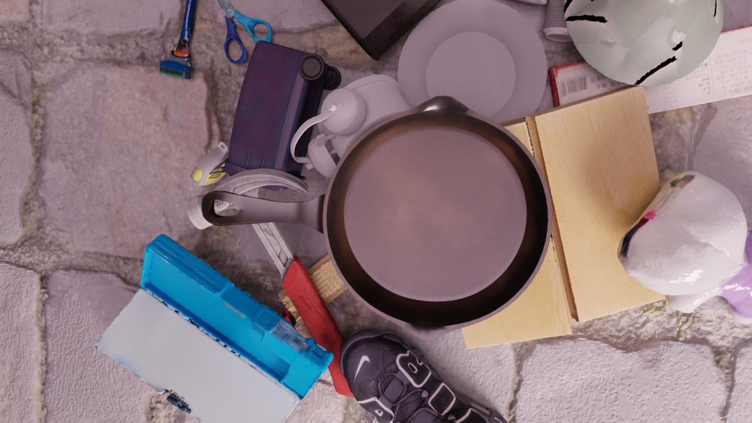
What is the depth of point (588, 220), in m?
0.571
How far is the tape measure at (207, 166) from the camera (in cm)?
66.7
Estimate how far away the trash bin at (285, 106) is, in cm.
63.9
